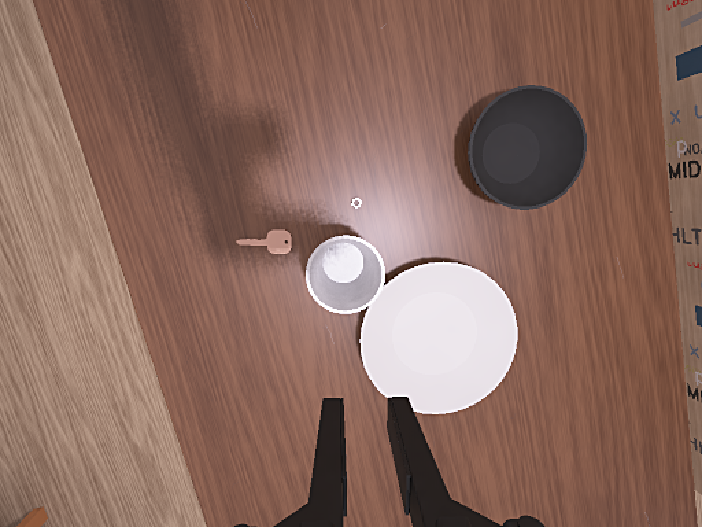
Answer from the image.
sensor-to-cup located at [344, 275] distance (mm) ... 428
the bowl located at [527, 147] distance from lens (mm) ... 416
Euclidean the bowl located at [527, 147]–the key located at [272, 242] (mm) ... 292
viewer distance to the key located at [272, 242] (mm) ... 418
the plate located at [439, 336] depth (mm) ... 445
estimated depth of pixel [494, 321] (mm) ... 436
